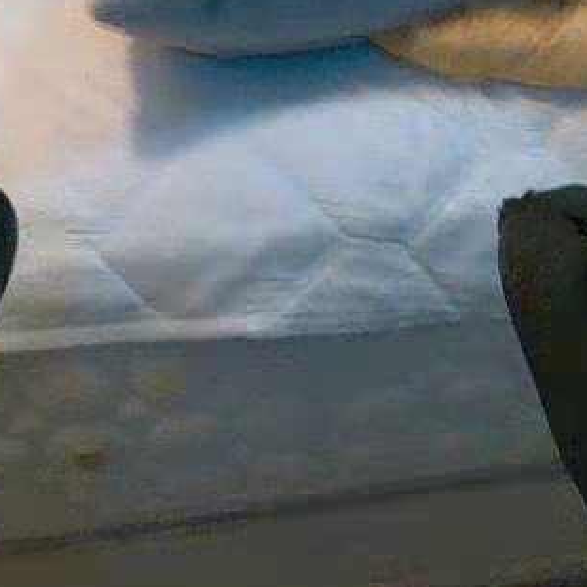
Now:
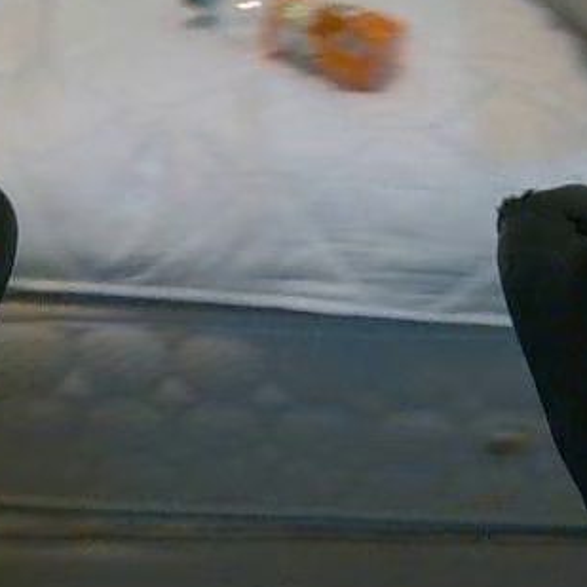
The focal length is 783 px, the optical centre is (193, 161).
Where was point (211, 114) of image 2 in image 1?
out of view
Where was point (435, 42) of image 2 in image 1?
[2, 39]
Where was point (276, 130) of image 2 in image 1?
out of view
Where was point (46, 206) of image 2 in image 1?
out of view
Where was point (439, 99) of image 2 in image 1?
out of view
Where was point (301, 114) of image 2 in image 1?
out of view
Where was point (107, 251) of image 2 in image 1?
out of view
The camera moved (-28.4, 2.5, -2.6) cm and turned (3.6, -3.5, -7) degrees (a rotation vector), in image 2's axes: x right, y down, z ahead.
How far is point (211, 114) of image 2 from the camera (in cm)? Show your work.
In image 1: out of view, so can't triangulate
Depth ≈ 54.6 cm
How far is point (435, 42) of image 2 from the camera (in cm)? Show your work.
In image 1: (2, 39)
Lens distortion: small
With the camera's turn undone = (2, 39) rotated by (-3.6, 3.5, 7) degrees = (66, 71)
Disparity in x = 66 - 435 = -369 px
Pixels from centre = 66 - 193 = -127 px
Depth = (focal length * move right - pixels from centre * move ahead) / disparity = (783 * (-28.4) - (-127) * (-2.6)) / (-369) = (-22237.2 - 330.2) / (-369) = -22567.4 / (-369) = 61.2 cm
